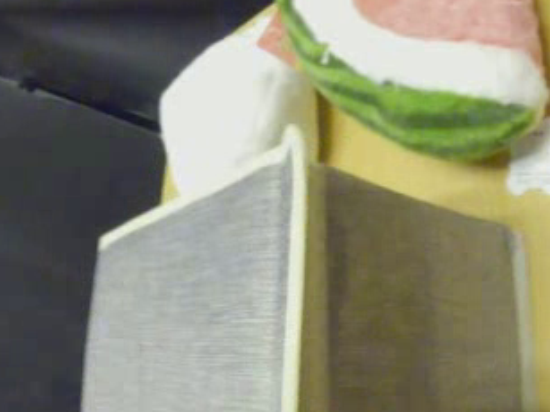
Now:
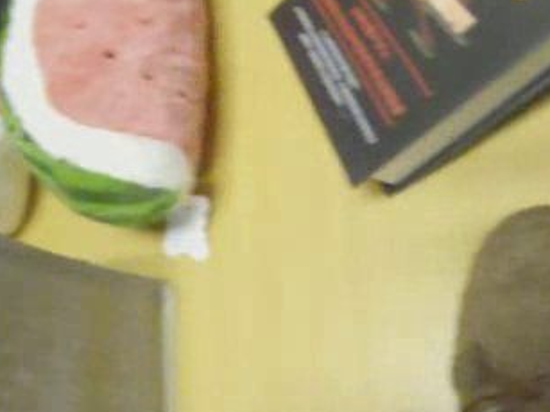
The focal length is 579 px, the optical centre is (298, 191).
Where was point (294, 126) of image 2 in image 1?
out of view
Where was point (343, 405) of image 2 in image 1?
out of view
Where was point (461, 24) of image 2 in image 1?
out of view
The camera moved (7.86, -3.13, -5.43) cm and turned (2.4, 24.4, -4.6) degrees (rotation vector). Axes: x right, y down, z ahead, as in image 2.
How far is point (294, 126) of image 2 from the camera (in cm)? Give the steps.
Same point in image 1: out of view, so can't triangulate
Estimated depth ~ 40.3 cm
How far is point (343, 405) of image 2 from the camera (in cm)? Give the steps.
Same point in image 1: out of view, so can't triangulate
Estimated depth ~ 30.5 cm
